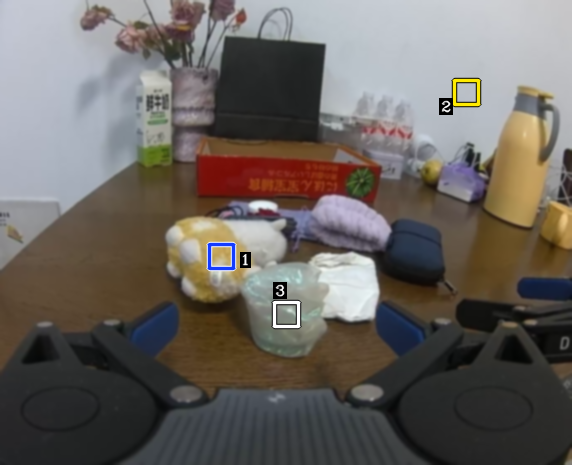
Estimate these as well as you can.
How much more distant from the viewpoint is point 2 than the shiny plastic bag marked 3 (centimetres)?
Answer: 65.0
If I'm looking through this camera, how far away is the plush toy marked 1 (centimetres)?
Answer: 22.0
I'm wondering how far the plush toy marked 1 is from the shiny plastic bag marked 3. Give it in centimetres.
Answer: 6.4
